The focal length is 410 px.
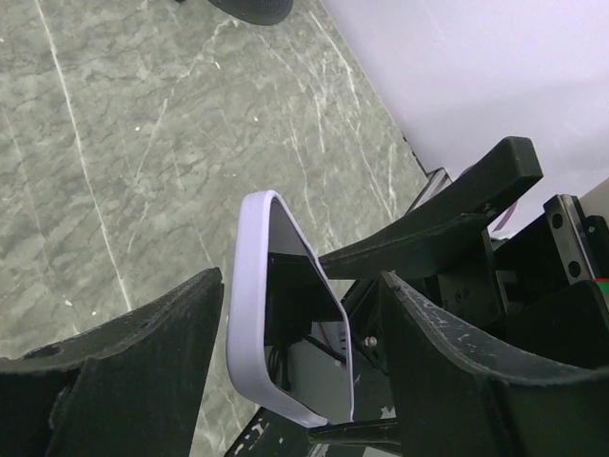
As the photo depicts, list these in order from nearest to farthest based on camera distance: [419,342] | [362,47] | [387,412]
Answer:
[419,342], [387,412], [362,47]

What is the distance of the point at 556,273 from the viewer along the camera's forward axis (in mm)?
163

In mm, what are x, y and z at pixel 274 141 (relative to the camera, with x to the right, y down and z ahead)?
(-33, -96, 455)

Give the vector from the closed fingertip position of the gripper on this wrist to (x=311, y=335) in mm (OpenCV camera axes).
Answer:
(5, 31, 39)

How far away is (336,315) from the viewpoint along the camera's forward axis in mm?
236

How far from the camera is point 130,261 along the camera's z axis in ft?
1.035

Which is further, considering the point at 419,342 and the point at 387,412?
the point at 387,412

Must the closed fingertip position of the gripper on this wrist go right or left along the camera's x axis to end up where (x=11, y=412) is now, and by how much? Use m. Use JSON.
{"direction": "left", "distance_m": 0.035}

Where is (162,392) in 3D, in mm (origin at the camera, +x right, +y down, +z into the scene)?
(-32, 37, 93)

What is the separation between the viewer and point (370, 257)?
203 mm

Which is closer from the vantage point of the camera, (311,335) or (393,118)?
(311,335)

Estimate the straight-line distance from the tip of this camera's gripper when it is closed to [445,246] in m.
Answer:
0.085

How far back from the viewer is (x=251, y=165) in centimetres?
42.4

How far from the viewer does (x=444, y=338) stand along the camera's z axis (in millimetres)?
85

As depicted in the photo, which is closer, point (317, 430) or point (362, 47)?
point (317, 430)

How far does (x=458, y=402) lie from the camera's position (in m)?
0.064

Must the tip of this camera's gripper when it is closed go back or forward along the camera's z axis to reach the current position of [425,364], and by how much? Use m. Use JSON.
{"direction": "back", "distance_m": 0.066}

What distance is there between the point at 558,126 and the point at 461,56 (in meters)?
0.169

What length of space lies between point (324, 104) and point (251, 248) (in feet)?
1.433

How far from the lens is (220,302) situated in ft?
0.488

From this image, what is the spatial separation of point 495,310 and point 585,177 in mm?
532

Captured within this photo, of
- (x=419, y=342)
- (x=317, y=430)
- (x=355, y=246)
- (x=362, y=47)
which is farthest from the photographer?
(x=362, y=47)

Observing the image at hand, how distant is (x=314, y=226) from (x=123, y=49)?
0.817 ft

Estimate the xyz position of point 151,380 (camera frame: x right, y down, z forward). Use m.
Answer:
(-0.032, 0.032, 0.087)

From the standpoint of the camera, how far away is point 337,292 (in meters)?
0.449

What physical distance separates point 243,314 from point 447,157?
0.630m

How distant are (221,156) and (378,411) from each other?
308 millimetres
